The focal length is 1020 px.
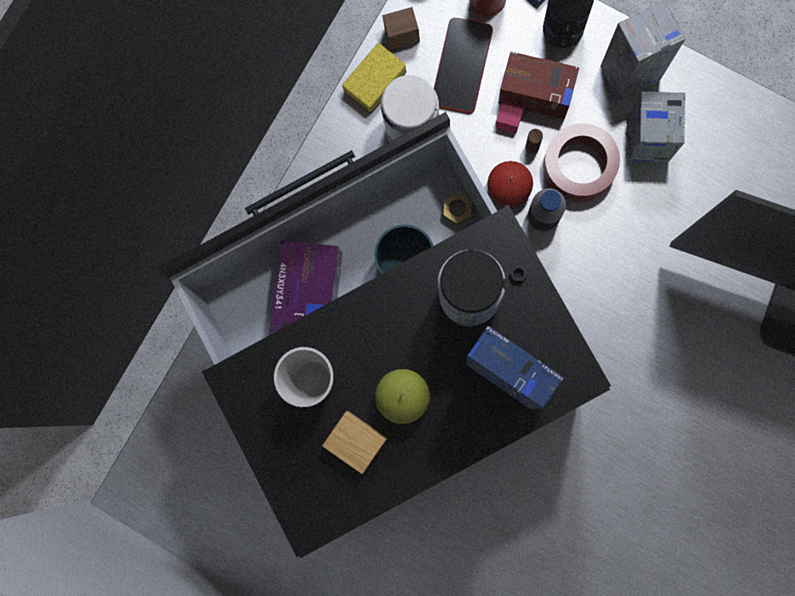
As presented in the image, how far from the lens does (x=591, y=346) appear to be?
5.227 feet

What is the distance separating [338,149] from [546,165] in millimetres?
337

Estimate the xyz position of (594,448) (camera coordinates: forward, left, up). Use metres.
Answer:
(1.575, -0.304, -0.233)

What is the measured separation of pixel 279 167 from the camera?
2.348 meters

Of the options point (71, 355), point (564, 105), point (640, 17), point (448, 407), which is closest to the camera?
point (448, 407)

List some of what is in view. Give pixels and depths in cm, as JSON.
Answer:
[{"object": "jar", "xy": [407, 105], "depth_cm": 150.1}]

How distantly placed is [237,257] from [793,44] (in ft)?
5.042

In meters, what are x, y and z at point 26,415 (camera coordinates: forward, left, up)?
(1.918, 0.698, -0.221)

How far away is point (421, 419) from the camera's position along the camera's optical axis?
1272mm

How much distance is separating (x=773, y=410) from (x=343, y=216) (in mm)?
725

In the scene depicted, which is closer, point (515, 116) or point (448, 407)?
point (448, 407)

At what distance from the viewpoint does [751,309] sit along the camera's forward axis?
5.203 ft

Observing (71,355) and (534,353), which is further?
(71,355)

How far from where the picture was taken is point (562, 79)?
156.9 centimetres

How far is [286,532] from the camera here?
4.152 feet

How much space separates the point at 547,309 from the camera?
4.195ft

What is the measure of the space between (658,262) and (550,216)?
0.210 metres

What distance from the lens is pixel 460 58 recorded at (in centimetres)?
164.9
